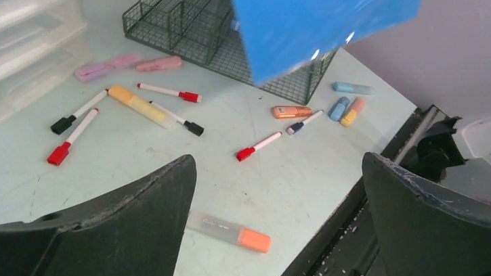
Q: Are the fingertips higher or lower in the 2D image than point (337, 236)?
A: higher
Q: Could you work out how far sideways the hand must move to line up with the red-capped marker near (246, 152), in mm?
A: 55 millimeters left
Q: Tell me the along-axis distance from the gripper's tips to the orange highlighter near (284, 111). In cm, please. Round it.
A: around 31 centimeters
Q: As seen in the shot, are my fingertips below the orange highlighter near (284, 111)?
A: yes
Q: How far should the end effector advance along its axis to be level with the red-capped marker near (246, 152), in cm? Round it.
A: around 19 centimeters
